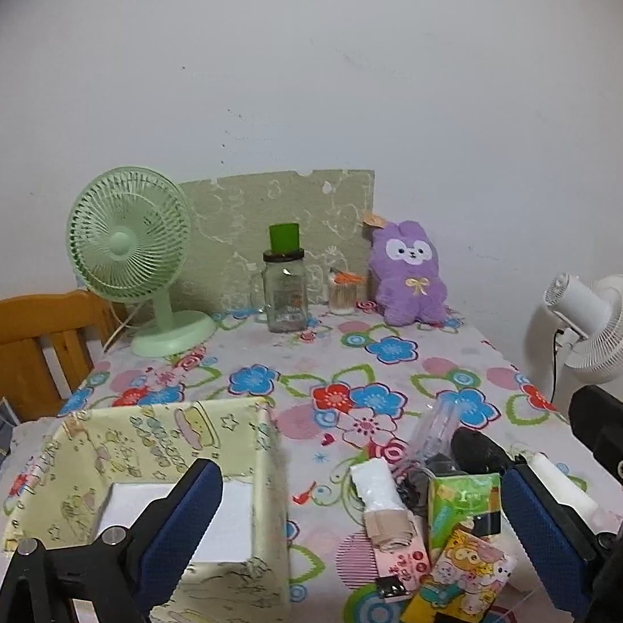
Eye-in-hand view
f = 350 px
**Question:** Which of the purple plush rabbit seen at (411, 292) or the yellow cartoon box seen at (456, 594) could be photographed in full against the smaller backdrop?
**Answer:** the yellow cartoon box

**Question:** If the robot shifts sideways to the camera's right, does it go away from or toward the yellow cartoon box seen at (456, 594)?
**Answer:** toward

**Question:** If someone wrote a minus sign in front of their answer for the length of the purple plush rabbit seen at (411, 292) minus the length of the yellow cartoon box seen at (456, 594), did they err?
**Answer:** yes

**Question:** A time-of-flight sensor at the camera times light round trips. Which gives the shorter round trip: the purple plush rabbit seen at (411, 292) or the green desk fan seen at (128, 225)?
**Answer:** the green desk fan

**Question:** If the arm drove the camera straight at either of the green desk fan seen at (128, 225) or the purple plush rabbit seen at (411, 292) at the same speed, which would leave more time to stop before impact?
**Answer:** the purple plush rabbit

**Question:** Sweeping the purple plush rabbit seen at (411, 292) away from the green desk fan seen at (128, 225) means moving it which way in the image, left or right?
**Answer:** right

